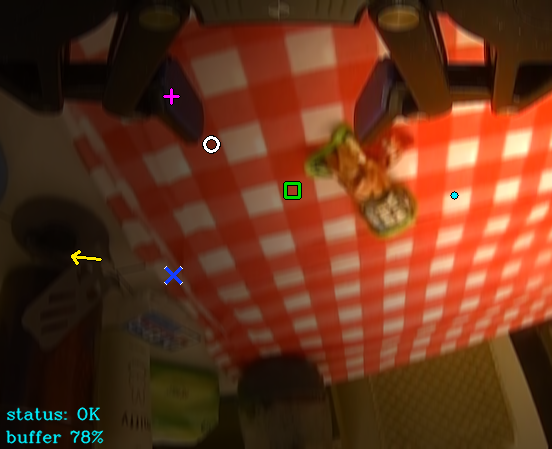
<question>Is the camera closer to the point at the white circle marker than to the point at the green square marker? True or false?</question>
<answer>True.</answer>
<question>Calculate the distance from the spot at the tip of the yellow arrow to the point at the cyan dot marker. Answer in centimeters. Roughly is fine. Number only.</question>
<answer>35</answer>
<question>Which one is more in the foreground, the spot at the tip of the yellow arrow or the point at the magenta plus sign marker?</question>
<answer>point at the magenta plus sign marker</answer>
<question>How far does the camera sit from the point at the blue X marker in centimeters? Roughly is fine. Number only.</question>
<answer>36</answer>
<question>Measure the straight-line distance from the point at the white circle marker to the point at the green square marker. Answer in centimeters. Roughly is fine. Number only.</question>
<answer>8</answer>
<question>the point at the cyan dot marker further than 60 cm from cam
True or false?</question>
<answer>False.</answer>
